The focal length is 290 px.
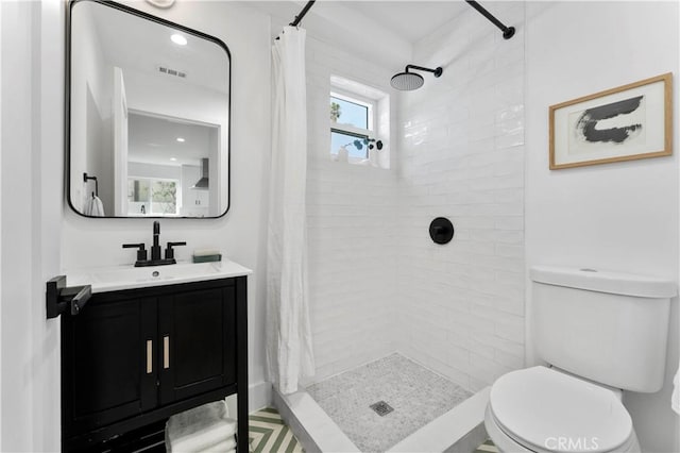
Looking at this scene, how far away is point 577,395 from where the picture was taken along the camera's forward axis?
3.65 feet

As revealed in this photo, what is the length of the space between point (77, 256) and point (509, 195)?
7.44 ft

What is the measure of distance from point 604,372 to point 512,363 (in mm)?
539

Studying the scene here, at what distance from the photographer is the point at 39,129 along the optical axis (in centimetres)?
53

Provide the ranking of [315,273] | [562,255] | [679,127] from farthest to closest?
[315,273] > [562,255] > [679,127]

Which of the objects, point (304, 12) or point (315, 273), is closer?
point (304, 12)

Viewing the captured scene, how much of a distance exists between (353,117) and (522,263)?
1682 mm

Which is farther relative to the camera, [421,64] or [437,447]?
[421,64]

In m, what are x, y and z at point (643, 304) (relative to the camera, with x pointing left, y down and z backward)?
(-1.21, 0.31, -1.15)

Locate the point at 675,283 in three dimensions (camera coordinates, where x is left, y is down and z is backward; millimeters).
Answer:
(-1352, 229, -1167)

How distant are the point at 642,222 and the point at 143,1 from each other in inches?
101

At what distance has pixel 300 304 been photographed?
165cm

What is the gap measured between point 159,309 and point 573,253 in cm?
194

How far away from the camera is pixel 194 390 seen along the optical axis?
4.09 feet

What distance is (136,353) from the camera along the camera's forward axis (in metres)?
1.12

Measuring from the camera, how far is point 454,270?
204 cm

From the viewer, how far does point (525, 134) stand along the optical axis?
167 centimetres

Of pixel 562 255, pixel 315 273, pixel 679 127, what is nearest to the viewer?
pixel 679 127

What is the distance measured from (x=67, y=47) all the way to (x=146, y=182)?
24.7 inches

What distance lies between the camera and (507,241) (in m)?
1.74

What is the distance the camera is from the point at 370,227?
2.28 meters

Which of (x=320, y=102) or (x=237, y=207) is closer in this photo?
(x=237, y=207)

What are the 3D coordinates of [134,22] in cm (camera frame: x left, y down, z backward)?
(102, -101, -143)
